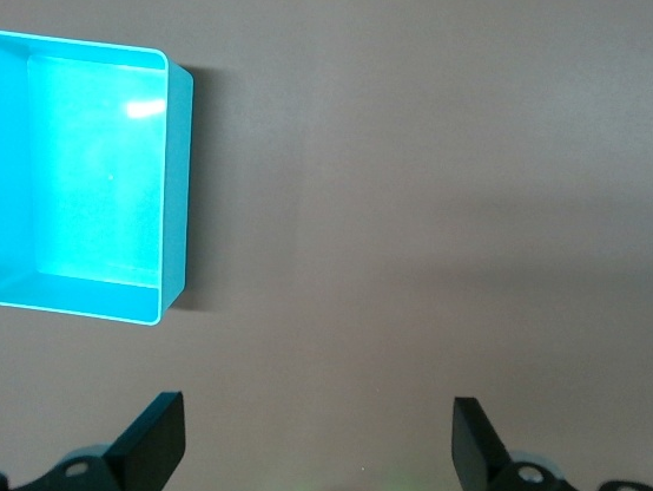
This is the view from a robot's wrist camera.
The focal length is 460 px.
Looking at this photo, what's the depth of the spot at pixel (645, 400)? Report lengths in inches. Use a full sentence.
The spot at pixel (645, 400) is at a depth of 25.4 inches.
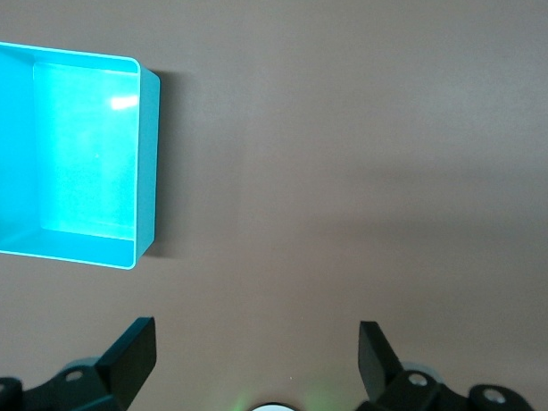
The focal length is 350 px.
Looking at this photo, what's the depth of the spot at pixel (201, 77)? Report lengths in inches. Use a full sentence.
The spot at pixel (201, 77) is at a depth of 23.0 inches.
